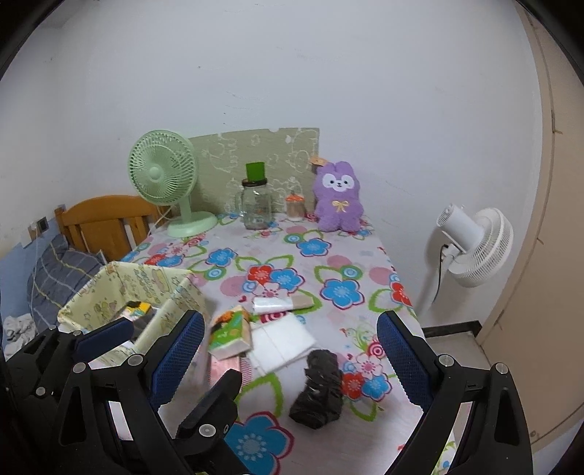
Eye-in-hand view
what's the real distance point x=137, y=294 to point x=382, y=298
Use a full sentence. The distance from point x=137, y=294 to point x=382, y=298 is 44 cm.
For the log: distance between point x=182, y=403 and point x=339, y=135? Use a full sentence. The 3D distance between point x=182, y=403 and point x=339, y=135 comes to 73 cm.
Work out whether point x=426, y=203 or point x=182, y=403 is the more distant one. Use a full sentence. Of point x=426, y=203 and point x=182, y=403, the one with the larger depth is point x=426, y=203.
